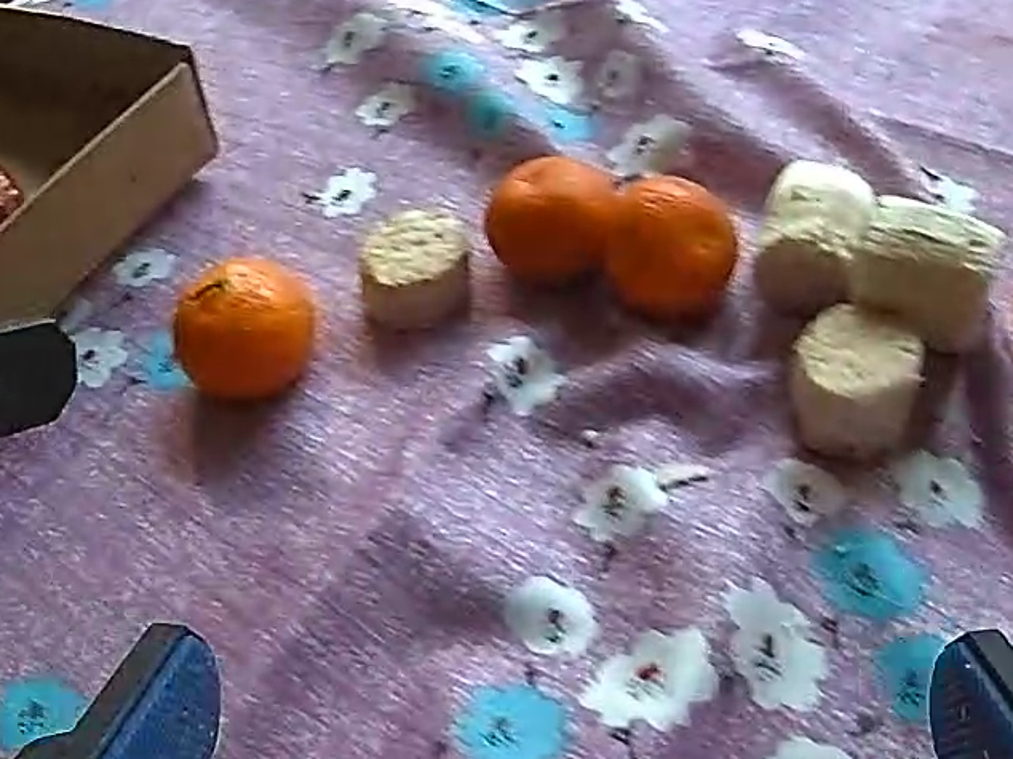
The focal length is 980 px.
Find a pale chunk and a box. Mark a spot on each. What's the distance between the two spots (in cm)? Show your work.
Pale chunk: pixel (855, 377), depth ≈ 20.2 cm
Box: pixel (77, 79), depth ≈ 32.4 cm
Offset in the image plane ≈ 26.8 cm
Depth offset = 32.4 − 20.2 = 12.2 cm
Distance = √(offset in the image plane² + depth offset²) = √(26.8² + 12.2²) = 29.4 cm
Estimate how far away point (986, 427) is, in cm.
21.0
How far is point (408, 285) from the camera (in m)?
0.240
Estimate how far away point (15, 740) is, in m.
0.183
